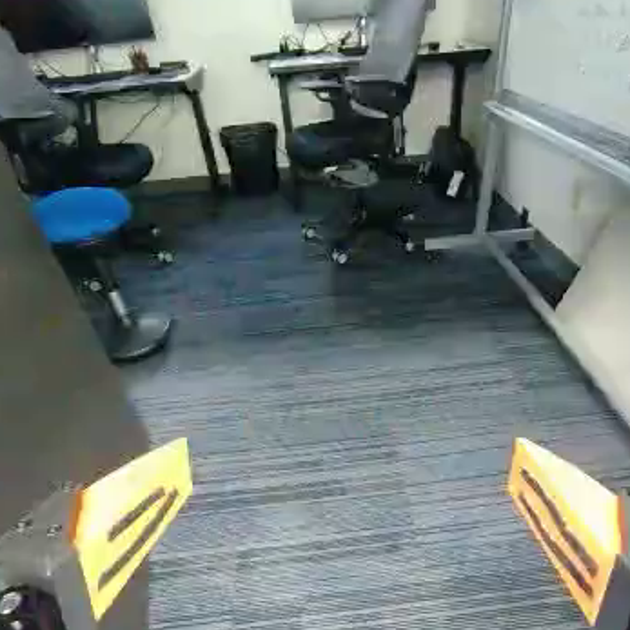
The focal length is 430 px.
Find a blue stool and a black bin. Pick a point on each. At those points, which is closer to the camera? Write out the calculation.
Blue stool: pixel (82, 222), depth ≈ 131.1 cm
Black bin: pixel (247, 144), depth ≈ 276.7 cm
Depths: 131.1 < 276.7
Closer to the camera: blue stool
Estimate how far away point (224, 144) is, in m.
2.79
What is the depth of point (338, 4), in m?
2.42
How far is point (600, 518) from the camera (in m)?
0.13
